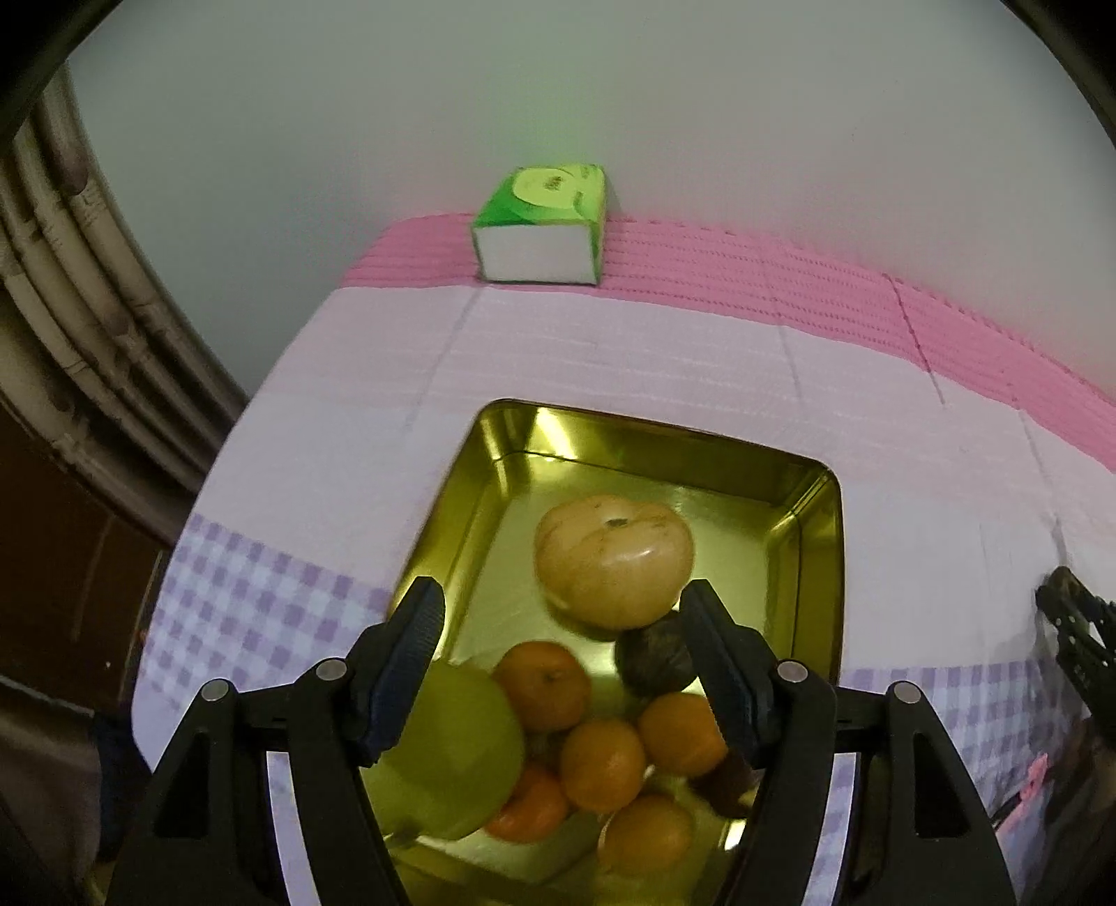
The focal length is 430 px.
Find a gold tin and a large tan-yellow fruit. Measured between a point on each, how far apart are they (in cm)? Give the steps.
Gold tin: at (803, 502), depth ≈ 19.7 cm
Large tan-yellow fruit: at (614, 561), depth ≈ 15.0 cm
Gap across the image ≈ 10.8 cm
Depth gap = 19.7 − 15.0 = 4.7 cm
Straight-line distance = √(gap across the image² + depth gap²) = √(10.8² + 4.7²) = 11.8 cm
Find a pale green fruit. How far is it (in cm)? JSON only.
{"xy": [454, 753], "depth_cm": 10.4}
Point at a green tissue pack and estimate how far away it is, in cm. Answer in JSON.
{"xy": [541, 223], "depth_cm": 27.7}
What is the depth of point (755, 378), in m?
0.263
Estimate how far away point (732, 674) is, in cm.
7.6
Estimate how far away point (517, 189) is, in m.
0.303
